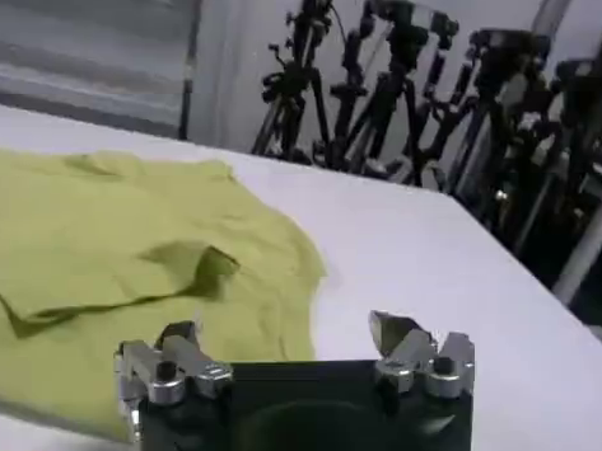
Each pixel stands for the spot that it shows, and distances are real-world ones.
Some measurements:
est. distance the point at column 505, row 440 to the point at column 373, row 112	1038 millimetres
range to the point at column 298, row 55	1112 millimetres
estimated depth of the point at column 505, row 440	232 millimetres
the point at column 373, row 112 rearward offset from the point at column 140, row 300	908 millimetres
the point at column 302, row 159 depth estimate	1138 millimetres
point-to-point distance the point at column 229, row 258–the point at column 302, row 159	868 millimetres
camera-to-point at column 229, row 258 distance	295 millimetres
